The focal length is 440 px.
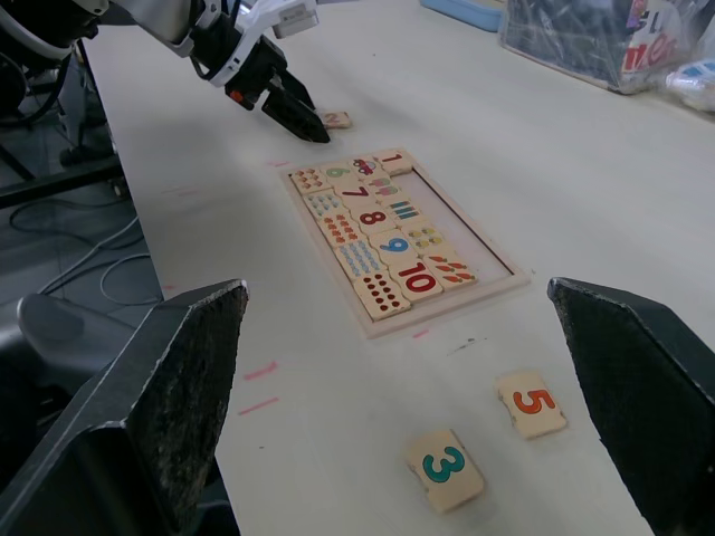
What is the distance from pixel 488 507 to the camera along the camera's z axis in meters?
0.202

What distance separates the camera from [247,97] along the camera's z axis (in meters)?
0.425

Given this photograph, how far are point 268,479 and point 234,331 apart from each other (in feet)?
0.482

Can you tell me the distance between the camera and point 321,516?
0.651 feet

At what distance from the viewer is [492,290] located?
303 mm

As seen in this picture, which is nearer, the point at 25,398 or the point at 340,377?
the point at 340,377

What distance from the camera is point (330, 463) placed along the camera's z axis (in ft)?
0.708

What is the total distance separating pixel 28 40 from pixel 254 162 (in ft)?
0.629

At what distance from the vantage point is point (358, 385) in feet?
0.813

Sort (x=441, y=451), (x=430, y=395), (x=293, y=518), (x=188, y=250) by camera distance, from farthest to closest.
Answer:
(x=188, y=250) → (x=430, y=395) → (x=441, y=451) → (x=293, y=518)

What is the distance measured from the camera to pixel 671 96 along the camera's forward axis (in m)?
0.536

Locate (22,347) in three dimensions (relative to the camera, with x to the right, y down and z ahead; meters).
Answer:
(-0.305, 0.076, 0.394)

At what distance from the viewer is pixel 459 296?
29.7 cm

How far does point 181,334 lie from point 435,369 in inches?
8.17

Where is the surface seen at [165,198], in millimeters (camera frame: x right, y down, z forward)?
(-165, -58, 376)

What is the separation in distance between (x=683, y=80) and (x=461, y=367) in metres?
0.495

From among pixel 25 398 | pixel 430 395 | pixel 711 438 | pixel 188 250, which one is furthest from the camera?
pixel 25 398

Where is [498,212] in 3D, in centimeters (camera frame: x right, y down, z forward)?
(12.0, -4.4, 36.7)

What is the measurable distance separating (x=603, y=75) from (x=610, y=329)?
60.5 cm

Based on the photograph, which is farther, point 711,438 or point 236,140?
point 236,140

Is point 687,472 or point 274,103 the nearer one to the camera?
point 687,472

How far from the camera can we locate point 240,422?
231mm

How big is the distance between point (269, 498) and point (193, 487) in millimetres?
152
